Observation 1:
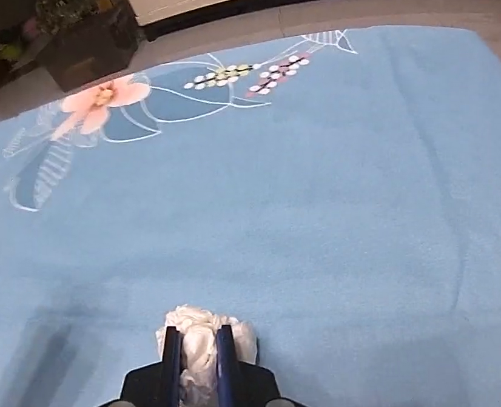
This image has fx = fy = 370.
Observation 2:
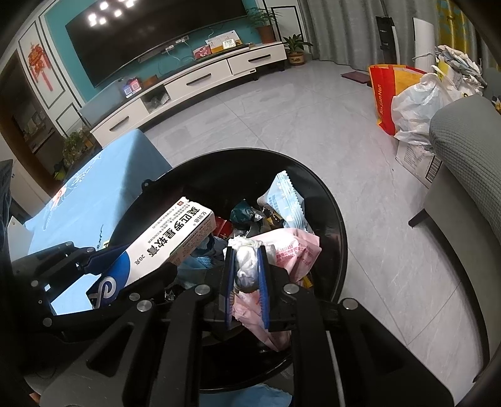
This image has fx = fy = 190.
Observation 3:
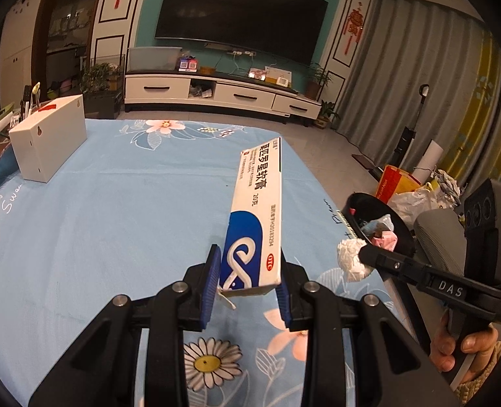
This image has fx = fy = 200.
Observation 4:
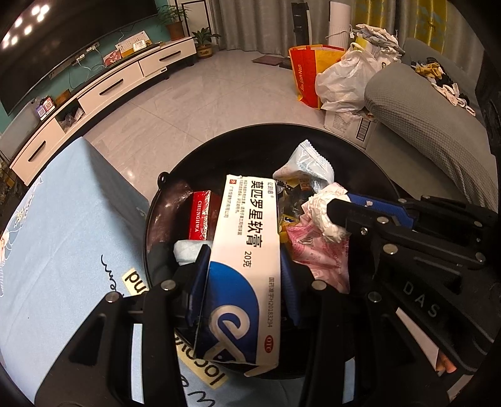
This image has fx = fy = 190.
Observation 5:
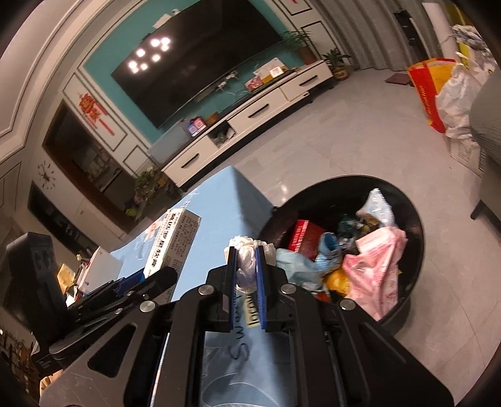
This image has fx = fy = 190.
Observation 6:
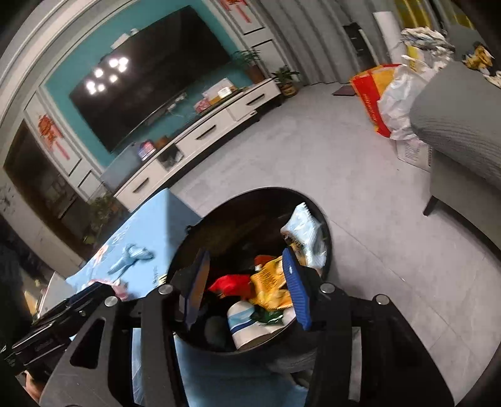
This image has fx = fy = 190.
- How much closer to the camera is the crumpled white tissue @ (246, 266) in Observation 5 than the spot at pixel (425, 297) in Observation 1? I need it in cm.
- 2 cm.
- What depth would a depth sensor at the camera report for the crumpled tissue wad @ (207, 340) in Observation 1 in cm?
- 12 cm.
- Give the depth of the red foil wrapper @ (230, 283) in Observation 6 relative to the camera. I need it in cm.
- 26 cm.
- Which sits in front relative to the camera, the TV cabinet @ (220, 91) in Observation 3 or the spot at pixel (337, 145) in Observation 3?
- The TV cabinet @ (220, 91) in Observation 3.
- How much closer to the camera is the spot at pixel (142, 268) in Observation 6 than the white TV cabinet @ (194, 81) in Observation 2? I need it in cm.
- 111 cm.
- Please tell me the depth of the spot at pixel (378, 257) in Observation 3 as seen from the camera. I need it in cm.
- 14 cm.
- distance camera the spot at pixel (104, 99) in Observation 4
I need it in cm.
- 112 cm.
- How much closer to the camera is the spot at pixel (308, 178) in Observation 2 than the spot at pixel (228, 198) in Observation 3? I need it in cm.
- 18 cm.
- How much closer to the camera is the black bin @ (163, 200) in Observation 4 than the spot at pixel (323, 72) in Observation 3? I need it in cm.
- 176 cm.
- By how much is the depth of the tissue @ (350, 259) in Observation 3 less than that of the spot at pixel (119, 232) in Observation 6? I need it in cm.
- 37 cm.
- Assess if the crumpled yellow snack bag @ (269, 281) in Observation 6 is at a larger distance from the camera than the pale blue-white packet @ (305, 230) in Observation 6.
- Yes.
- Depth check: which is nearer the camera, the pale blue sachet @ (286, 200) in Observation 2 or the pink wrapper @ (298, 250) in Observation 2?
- The pink wrapper.
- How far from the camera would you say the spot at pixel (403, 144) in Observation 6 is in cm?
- 57 cm.
